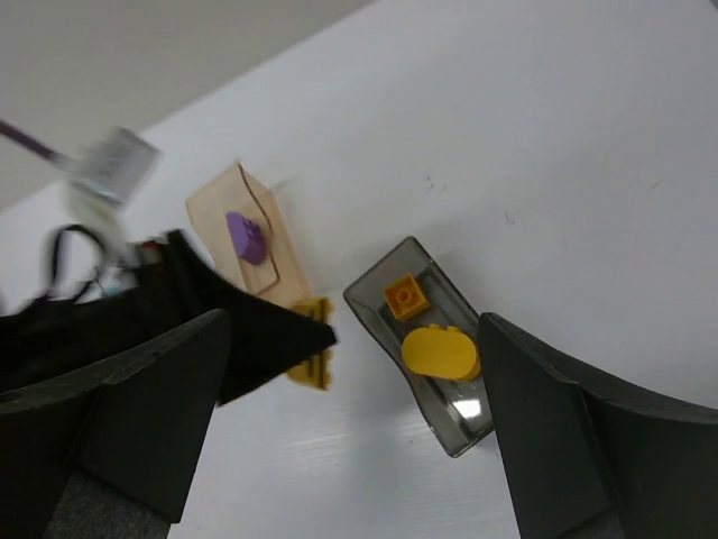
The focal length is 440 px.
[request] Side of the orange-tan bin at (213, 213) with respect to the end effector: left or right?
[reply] left
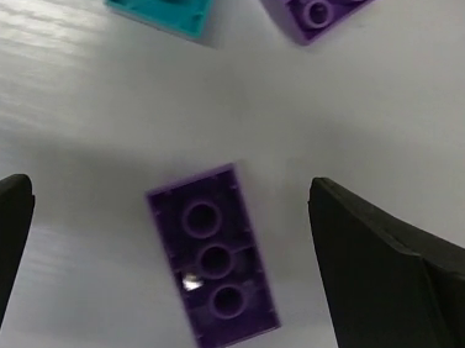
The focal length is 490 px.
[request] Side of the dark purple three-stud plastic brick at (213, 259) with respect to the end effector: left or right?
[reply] right
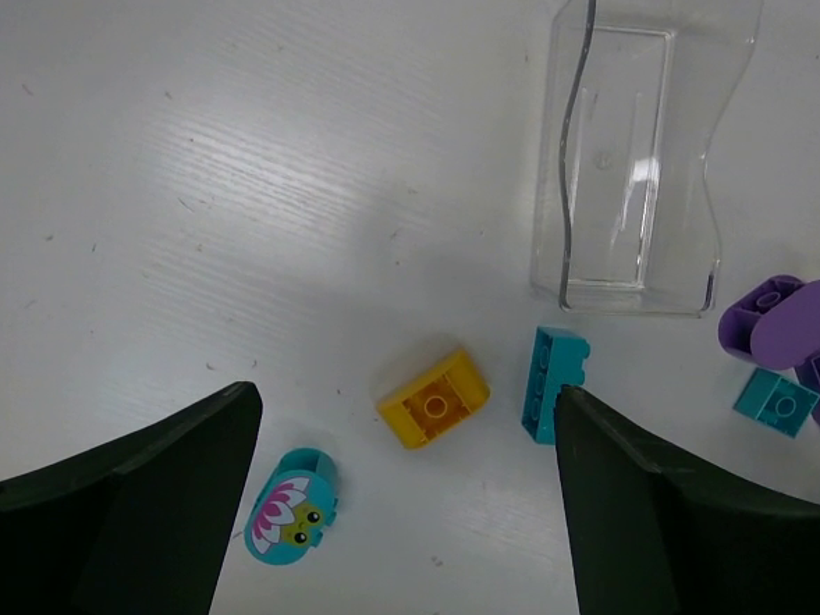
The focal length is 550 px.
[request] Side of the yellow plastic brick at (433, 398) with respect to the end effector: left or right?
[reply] right
